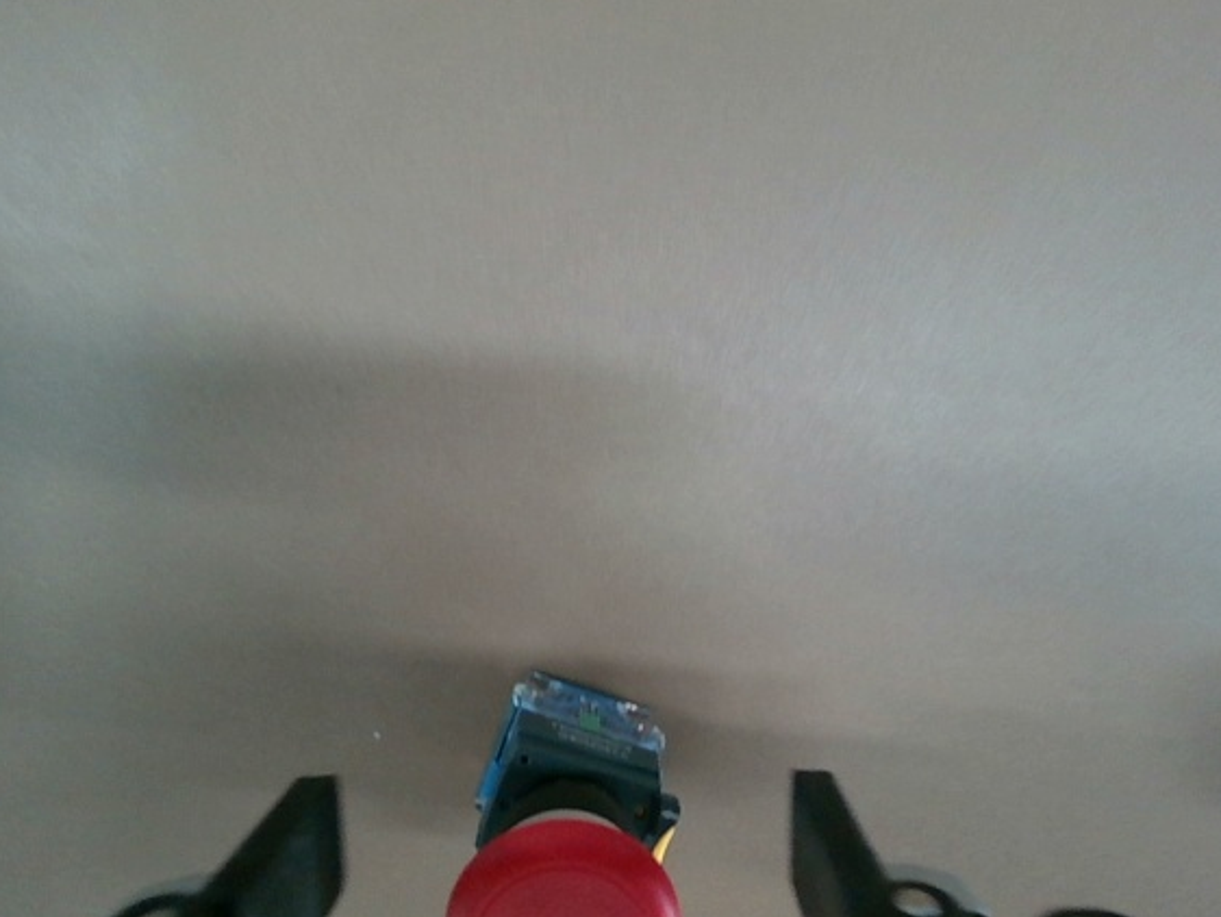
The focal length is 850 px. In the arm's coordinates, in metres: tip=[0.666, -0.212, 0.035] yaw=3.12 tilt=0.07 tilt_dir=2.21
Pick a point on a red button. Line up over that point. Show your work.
Red button: at (565, 915)
Going straight down, the gripper lands at: (568, 799)
Gap right in the image ≈ 0.001 m
Gap up in the image ≈ -0.001 m
Image right, in the arm's axes = (cos(yaw), sin(yaw)) = (cos(3.12), sin(3.12)) = (-1.000, 0.022)
Image up, in the arm's axes = (-sin(yaw), cos(yaw)) = (-0.022, -1.000)
Move = gap right * image right + gap up * image up = 0.001 * (-1.000, 0.022) + (-0.001) * (-0.022, -1.000) = (-0.001, 0.001) m
Goal = tip + move = (0.666, -0.212) + (-0.001, 0.001) = (0.665, -0.211) m
Length of the move = sqrt((-0.001)^2 + 0.001^2) = 0.001 m
Lined up to begin with (within 0.02 m)? 0.001 < 0.02, so yes
